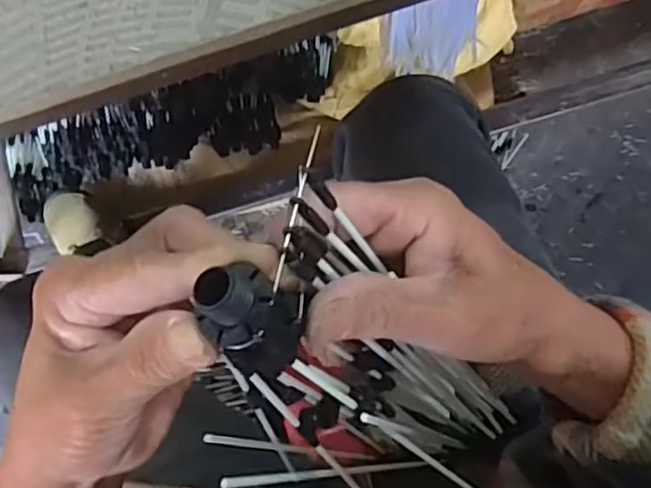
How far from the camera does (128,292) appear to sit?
0.20m

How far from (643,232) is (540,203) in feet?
0.52

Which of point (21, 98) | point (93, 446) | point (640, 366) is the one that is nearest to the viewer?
point (93, 446)

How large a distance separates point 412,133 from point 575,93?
1.884ft

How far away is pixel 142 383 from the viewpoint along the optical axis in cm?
20.4

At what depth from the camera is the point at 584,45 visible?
109.5cm

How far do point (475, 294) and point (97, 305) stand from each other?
12.2 cm

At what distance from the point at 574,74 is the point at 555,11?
0.379ft

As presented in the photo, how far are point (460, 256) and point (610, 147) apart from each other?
97.1 cm

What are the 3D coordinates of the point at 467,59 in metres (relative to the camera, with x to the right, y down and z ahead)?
(0.200, -0.262, 0.927)

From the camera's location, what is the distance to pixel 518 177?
108.6cm

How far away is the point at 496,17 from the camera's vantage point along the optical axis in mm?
976

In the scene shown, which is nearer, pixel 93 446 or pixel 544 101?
pixel 93 446

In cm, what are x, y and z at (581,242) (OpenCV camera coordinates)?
(40.2, -0.5, 107.6)

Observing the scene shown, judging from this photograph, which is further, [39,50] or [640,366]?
[39,50]

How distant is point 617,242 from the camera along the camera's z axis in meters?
1.07

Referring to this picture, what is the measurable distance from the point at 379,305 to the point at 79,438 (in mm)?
104

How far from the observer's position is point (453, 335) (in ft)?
0.71

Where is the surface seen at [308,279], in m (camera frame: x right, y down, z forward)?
(-0.005, 0.010, 0.201)

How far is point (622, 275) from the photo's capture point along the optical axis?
1067mm

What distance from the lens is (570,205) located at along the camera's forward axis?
1.08m

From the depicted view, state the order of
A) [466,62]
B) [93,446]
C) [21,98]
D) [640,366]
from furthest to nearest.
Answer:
1. [466,62]
2. [21,98]
3. [640,366]
4. [93,446]
